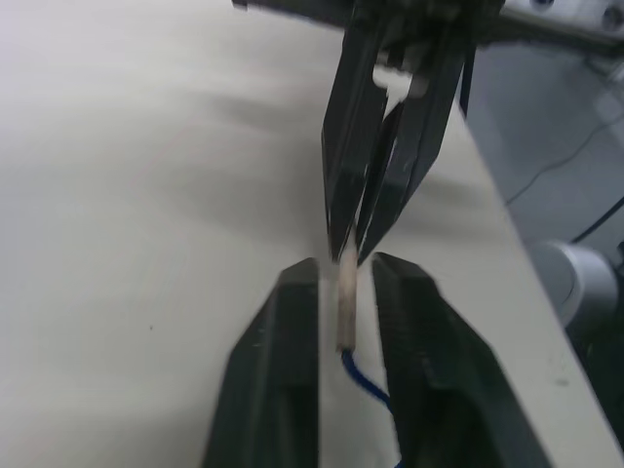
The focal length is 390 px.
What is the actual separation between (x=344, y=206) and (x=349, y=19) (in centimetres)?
5.8

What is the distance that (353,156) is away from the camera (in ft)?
0.334

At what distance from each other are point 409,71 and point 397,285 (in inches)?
3.00

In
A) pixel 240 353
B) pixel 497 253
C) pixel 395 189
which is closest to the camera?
pixel 240 353

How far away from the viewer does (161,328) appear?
0.353ft

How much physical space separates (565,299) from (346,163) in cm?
29.7

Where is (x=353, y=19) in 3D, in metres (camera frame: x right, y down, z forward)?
(0.012, -0.062, 0.111)

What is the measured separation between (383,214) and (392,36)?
2.17 inches

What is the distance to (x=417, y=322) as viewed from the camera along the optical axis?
0.228ft

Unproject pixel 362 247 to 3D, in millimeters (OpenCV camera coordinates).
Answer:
(14, 4, 107)

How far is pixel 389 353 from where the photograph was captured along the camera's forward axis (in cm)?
7.8

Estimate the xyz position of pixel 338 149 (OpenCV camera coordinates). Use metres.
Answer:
(0.007, -0.022, 0.103)

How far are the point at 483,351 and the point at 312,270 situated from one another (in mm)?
38

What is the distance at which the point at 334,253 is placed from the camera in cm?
10.8

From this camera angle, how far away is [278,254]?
0.405ft

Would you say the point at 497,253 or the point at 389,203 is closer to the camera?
the point at 389,203

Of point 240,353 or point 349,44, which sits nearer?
point 240,353

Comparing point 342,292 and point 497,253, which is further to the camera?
point 497,253

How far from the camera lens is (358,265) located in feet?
0.363

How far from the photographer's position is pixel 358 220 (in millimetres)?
110

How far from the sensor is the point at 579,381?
12.2 centimetres

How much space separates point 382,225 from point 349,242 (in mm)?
10

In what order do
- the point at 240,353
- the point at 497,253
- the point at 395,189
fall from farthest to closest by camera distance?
the point at 497,253
the point at 395,189
the point at 240,353
